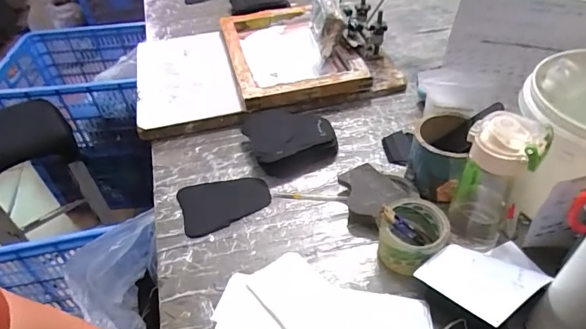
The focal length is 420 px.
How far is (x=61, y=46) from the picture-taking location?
155.7 cm

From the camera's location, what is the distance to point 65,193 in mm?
1554

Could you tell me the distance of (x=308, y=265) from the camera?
24.12 inches

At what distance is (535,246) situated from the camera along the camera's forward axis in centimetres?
61.3

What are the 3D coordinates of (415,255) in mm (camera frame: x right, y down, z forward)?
(162, 120, 560)

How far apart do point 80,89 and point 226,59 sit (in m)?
0.64

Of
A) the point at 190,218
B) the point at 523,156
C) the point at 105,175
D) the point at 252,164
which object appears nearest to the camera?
the point at 523,156

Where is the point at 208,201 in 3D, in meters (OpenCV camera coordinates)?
(-0.140, 0.062, 0.702)

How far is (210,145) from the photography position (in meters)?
0.80

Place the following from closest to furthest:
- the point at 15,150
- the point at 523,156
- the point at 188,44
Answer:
the point at 523,156 → the point at 188,44 → the point at 15,150

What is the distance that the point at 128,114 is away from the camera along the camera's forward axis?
1.38m

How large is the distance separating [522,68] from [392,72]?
29.1 centimetres

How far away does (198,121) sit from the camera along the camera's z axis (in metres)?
0.81

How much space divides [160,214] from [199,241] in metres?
0.10

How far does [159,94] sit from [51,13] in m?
1.78

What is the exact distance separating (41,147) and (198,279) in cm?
86.8

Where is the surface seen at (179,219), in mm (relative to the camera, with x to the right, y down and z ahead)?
(-182, 88, 679)

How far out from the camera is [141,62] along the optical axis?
985 millimetres

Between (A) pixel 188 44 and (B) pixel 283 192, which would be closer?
(B) pixel 283 192

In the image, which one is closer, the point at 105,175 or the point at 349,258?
the point at 349,258

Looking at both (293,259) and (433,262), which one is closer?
(433,262)

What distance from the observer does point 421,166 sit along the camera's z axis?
676 millimetres

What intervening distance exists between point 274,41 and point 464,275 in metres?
0.76
